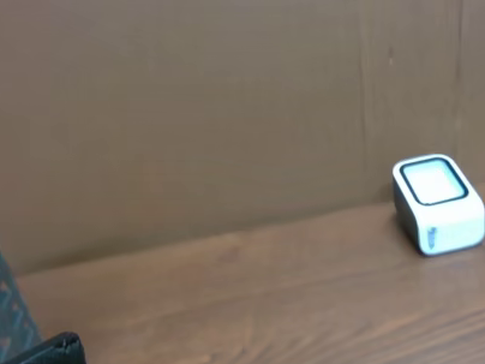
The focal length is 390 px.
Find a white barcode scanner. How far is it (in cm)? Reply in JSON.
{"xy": [439, 204], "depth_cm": 50.1}
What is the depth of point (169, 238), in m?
0.67
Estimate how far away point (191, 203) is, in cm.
64.4
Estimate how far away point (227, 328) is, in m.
0.47
